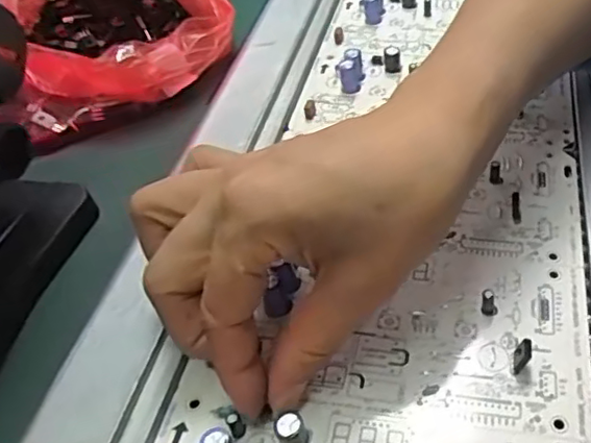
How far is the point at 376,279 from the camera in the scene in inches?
8.27

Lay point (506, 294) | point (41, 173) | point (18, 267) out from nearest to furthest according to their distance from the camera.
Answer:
point (506, 294) → point (18, 267) → point (41, 173)

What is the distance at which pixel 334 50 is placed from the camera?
390 mm

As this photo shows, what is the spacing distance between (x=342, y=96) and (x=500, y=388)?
194 mm

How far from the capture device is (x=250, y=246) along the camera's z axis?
0.651ft

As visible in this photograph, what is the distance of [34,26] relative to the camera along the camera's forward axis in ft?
1.309

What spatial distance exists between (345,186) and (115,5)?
287 millimetres

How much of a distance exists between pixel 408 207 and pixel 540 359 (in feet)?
0.292

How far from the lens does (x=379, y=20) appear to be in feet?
1.332

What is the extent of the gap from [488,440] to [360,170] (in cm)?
10.9

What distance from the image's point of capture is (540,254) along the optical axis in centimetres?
26.7

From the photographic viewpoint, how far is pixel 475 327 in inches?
9.81

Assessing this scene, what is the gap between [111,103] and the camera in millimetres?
355

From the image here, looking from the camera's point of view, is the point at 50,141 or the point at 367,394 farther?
the point at 50,141

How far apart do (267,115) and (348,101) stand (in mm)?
49

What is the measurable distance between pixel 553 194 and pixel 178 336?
0.183 meters

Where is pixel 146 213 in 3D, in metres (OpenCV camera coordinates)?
(-0.053, -0.004, 0.237)

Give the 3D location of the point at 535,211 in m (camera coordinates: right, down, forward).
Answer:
(0.115, -0.005, 0.282)

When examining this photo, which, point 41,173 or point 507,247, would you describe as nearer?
point 507,247

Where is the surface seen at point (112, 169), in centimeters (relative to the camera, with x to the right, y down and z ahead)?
(-9.0, -2.7, 32.7)

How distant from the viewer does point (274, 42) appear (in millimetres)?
390

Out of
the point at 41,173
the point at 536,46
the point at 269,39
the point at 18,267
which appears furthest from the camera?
the point at 269,39
